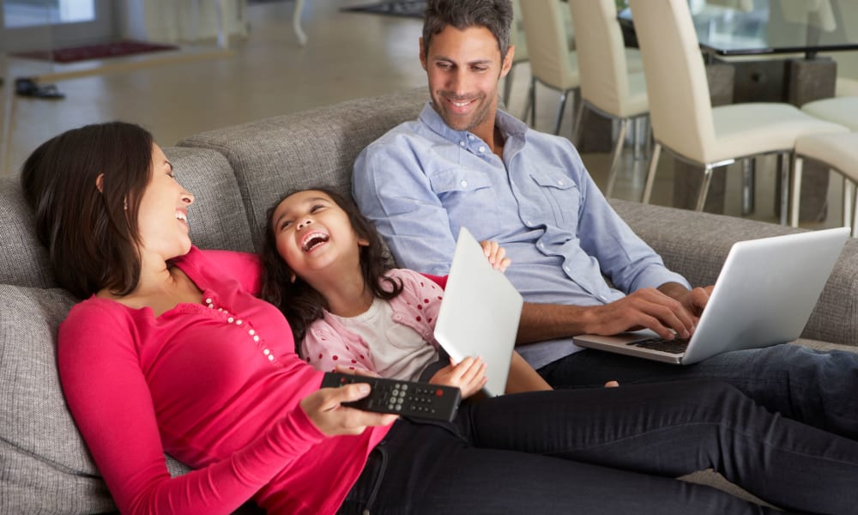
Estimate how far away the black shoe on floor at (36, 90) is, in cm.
616.0
